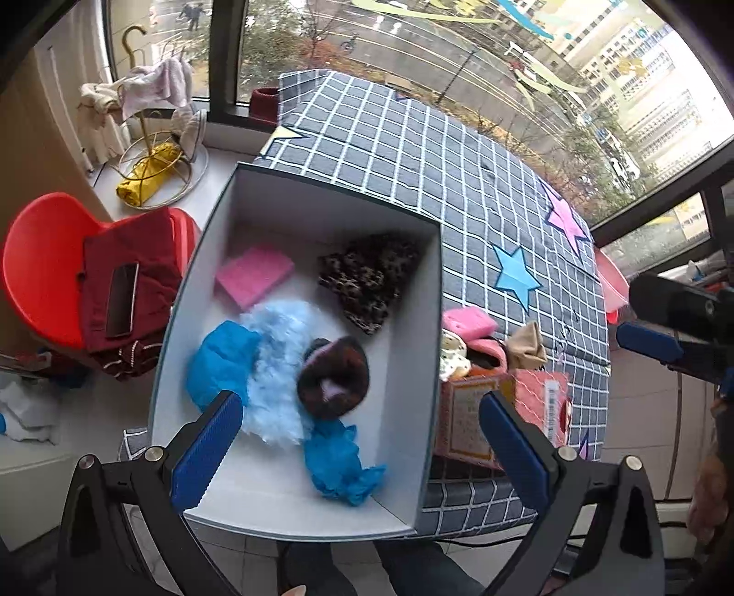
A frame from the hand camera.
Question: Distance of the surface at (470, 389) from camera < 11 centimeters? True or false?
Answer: False

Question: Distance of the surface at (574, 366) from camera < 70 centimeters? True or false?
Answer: True

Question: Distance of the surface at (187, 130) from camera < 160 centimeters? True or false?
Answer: True

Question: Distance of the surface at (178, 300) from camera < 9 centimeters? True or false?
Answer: False

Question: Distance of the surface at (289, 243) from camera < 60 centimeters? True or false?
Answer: True

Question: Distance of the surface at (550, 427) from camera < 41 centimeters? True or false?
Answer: True

